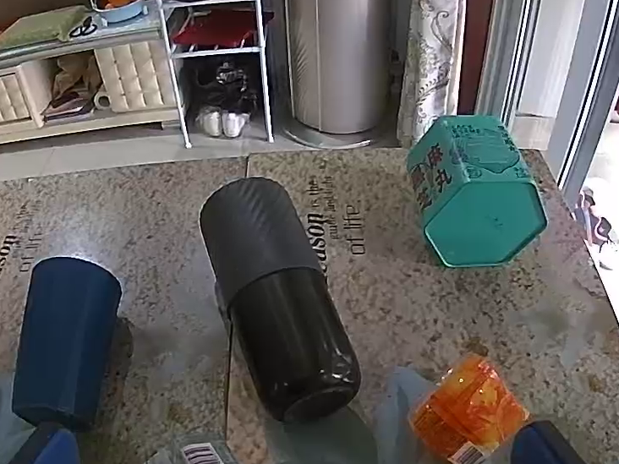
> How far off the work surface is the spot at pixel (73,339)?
Its height is 2.1 inches.
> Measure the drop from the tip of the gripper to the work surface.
The drop is 8.4 inches.
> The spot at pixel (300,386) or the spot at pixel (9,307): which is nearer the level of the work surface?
The spot at pixel (9,307) is lower.
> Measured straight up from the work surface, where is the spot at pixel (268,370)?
It's 2.1 inches up.
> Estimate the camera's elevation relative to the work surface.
The camera is at 13.3 inches.
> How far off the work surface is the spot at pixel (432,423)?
Its height is 1.9 inches.
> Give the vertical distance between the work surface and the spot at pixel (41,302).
Its height is 2.6 inches.
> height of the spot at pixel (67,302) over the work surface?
Its height is 2.5 inches.
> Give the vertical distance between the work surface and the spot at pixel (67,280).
Its height is 2.8 inches.
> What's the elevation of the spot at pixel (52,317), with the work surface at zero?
Its height is 2.5 inches.
